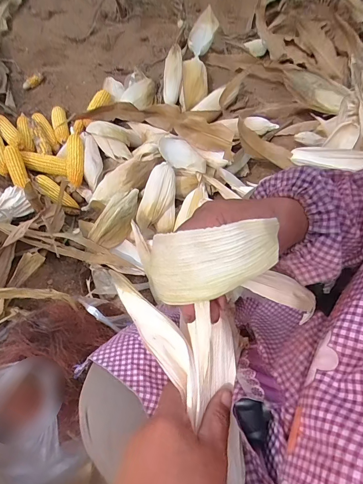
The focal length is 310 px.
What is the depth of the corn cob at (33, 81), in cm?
126.7
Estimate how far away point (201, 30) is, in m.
1.205
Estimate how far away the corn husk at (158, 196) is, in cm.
92.0
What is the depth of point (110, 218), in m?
0.856
